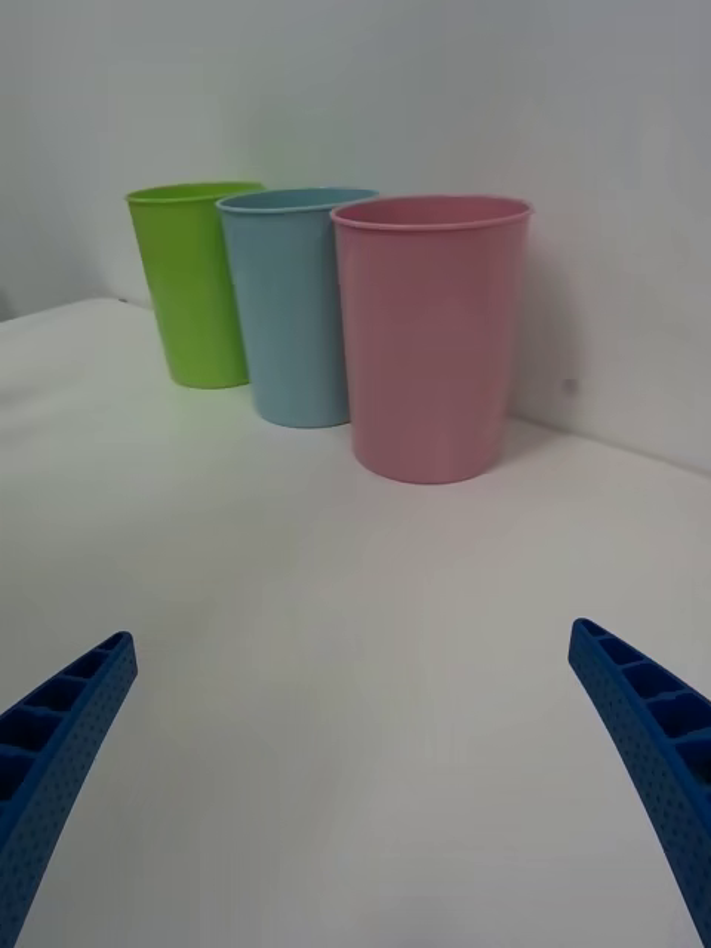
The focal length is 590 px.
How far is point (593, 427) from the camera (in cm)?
57.8
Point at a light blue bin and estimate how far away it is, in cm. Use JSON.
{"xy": [294, 304], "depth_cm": 55.4}
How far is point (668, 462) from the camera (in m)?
0.542
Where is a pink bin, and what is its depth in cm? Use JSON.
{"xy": [431, 336], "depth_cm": 45.3}
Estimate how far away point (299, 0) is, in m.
0.588
